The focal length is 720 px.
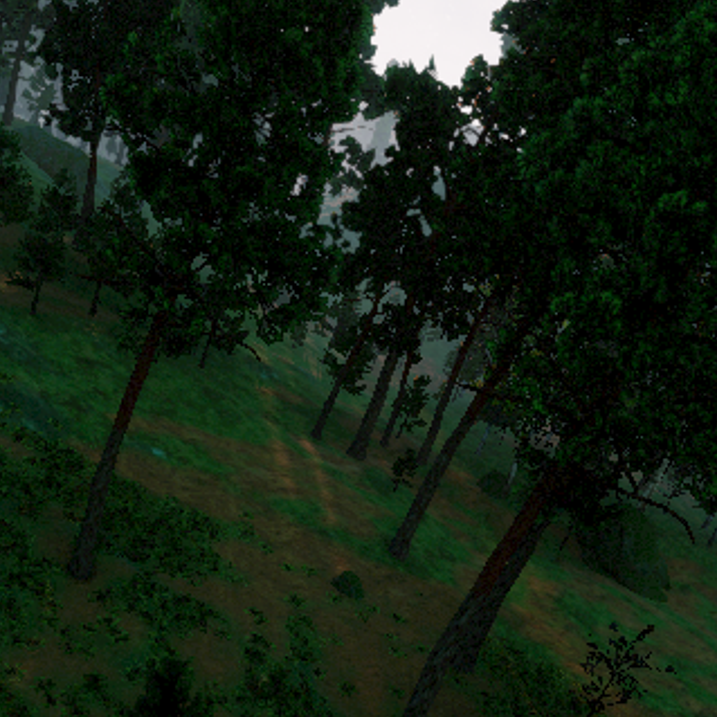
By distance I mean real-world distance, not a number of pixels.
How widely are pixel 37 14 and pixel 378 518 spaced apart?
238 ft

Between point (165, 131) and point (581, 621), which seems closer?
point (581, 621)

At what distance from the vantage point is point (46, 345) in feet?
142

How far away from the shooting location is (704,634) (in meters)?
49.2

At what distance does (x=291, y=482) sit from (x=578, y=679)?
66.4 feet

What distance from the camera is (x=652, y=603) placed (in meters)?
52.0

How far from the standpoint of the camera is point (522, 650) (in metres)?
36.6

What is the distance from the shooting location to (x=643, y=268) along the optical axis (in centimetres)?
1929

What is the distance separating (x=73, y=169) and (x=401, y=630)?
66.7 m

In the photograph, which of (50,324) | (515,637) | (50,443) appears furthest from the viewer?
(50,324)

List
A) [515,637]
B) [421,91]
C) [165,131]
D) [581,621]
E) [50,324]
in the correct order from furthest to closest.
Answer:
[165,131], [421,91], [50,324], [581,621], [515,637]

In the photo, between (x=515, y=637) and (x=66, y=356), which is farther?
(x=66, y=356)

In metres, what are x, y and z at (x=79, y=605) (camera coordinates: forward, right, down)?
(24.84, -10.18, 9.06)

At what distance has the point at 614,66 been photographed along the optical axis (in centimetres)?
2845

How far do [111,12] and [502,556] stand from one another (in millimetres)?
56778

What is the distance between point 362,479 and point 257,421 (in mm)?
8661

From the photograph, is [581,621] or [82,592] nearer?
[82,592]

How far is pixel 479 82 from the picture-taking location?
34.6 m

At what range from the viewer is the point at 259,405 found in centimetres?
5535

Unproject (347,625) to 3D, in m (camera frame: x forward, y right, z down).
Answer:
(31.99, -0.55, 12.65)

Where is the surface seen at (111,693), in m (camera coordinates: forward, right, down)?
(21.64, -8.07, 10.90)

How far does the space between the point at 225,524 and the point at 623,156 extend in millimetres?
24182

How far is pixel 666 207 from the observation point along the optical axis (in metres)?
16.3
